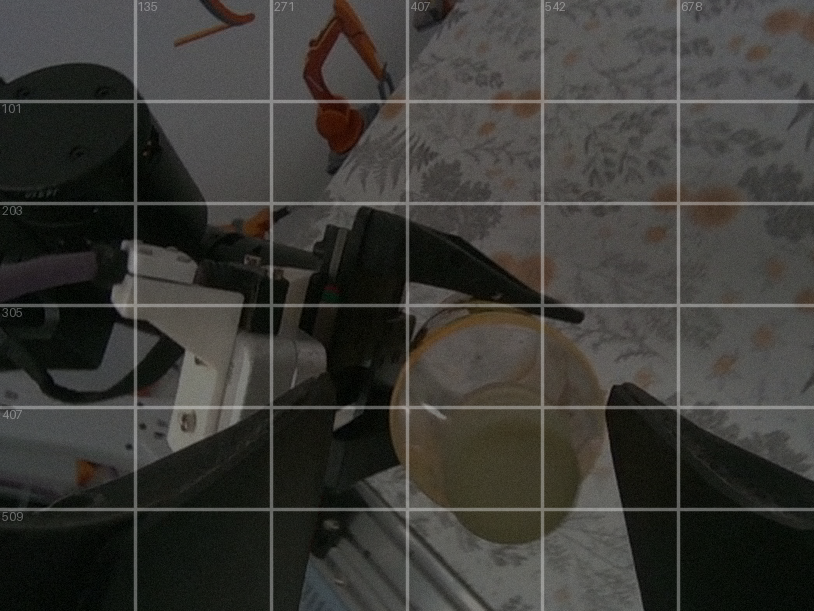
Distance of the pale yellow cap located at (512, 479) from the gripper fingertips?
0.024 m

